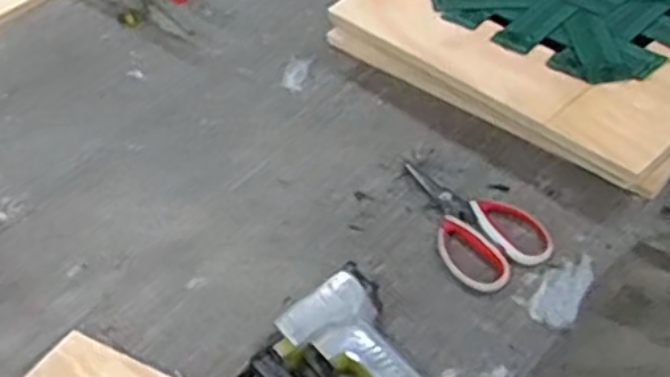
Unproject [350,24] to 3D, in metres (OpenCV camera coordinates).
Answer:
(0.019, -0.192, 0.973)

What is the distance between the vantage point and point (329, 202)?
85.2cm

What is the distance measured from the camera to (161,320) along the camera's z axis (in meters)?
0.775

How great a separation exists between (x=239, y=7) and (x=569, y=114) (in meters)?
0.501

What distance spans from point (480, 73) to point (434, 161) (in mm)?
104

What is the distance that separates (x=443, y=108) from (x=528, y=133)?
11.9cm

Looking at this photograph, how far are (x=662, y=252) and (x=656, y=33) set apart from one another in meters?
0.630

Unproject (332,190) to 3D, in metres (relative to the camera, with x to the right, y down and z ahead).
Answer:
(-0.002, 0.002, 0.862)

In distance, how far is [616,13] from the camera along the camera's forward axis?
0.910 metres

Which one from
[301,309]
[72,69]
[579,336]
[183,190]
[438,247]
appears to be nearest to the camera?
[301,309]

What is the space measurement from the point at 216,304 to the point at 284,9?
47.3cm

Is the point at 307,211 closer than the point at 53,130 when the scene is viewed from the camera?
Yes

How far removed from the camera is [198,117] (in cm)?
97.2

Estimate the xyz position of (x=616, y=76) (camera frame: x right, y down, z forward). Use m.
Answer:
(0.291, -0.116, 0.845)

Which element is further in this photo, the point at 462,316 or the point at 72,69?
the point at 72,69

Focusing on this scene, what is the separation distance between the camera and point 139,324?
77.5cm

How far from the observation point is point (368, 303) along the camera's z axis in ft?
2.373

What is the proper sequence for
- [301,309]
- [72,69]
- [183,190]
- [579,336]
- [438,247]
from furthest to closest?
[579,336], [72,69], [183,190], [438,247], [301,309]

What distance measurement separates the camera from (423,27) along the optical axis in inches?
36.99

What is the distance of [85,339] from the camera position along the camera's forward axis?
2.447 ft

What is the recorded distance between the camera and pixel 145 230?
853mm

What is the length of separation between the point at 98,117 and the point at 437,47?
1.318 feet

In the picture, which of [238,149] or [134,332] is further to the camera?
[238,149]
